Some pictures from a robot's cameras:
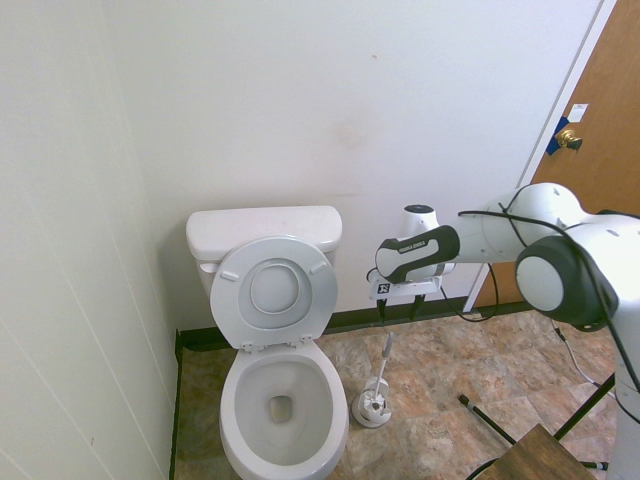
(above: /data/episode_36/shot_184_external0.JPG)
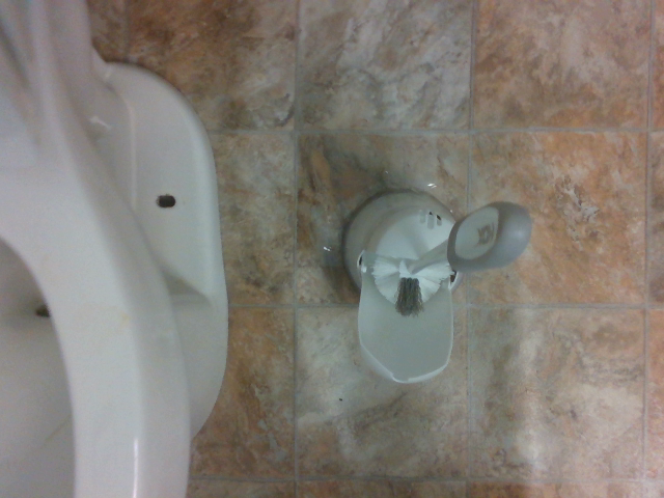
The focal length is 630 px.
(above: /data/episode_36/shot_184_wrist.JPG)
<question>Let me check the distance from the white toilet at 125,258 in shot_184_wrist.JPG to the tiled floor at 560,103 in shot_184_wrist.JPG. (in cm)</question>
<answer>52.4 cm</answer>
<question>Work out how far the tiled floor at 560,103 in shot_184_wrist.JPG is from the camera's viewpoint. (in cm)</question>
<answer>69.9 cm</answer>
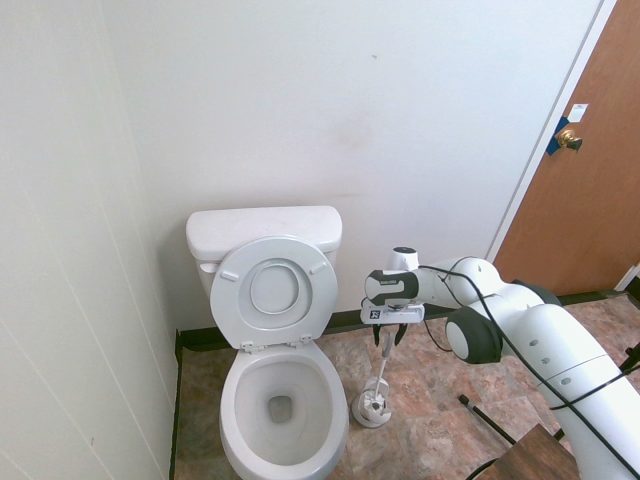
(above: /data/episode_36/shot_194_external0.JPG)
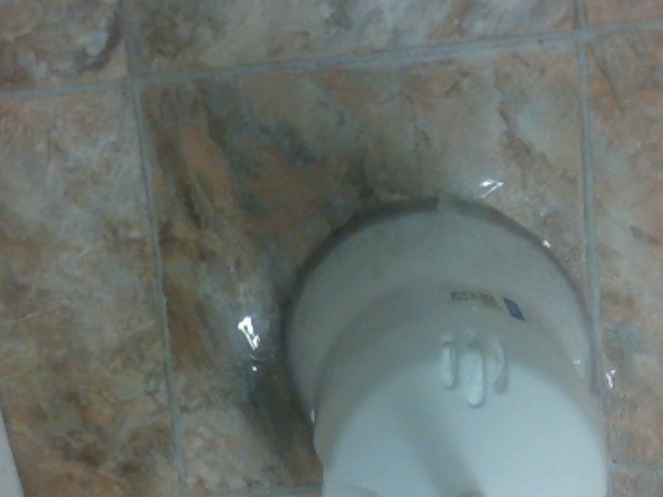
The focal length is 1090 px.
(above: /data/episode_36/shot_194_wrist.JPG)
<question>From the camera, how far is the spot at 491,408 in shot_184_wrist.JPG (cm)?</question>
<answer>71.3 cm</answer>
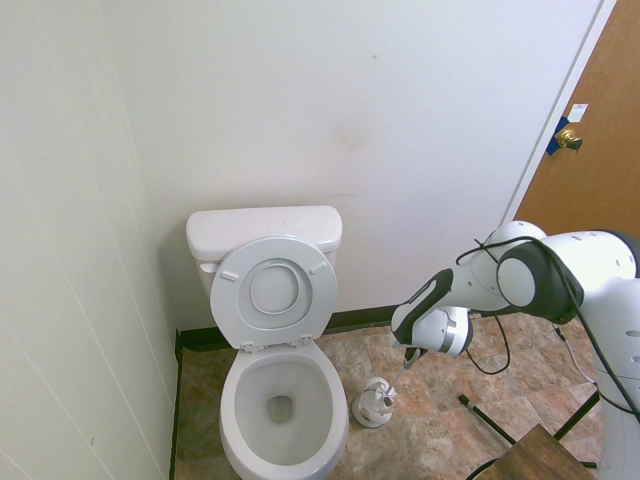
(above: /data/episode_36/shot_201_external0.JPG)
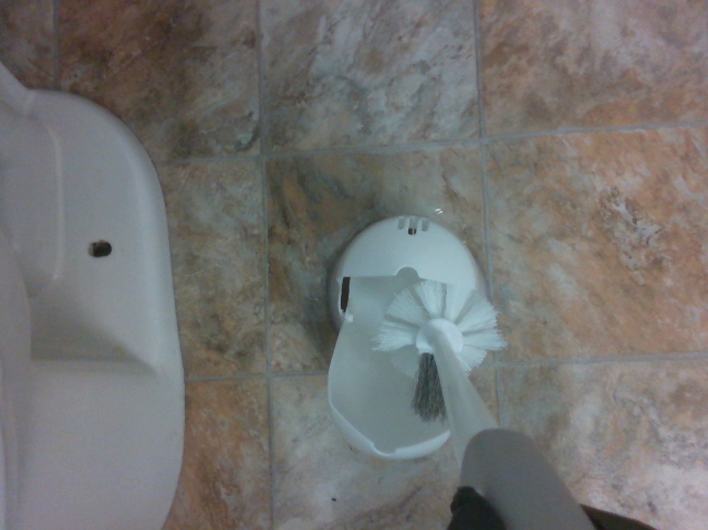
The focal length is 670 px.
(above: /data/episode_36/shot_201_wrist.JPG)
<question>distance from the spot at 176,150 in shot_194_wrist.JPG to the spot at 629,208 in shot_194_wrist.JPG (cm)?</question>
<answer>20.1 cm</answer>
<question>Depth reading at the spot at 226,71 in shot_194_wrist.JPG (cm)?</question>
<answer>48.1 cm</answer>
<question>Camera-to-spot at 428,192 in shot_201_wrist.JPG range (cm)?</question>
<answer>58.7 cm</answer>
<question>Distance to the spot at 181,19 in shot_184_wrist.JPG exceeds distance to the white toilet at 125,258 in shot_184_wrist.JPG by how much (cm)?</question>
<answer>34.2 cm</answer>
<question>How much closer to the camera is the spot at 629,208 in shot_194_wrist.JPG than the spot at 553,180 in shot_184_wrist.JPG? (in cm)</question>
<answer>22.0 cm</answer>
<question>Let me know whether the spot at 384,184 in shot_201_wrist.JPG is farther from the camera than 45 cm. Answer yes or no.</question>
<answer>yes</answer>
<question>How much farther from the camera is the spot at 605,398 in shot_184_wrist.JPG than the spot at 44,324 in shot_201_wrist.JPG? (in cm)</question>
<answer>12.0 cm</answer>
